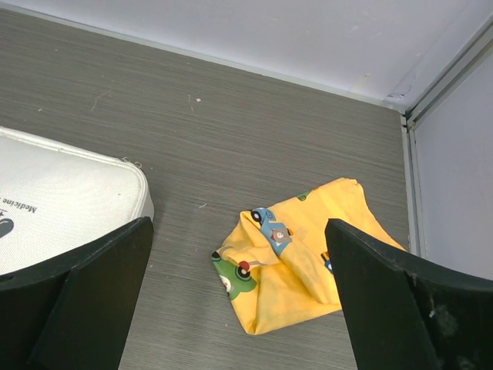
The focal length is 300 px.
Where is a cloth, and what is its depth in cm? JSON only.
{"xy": [273, 266], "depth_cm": 40.3}
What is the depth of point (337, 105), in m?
0.600
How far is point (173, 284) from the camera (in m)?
0.398
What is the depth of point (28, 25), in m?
0.579
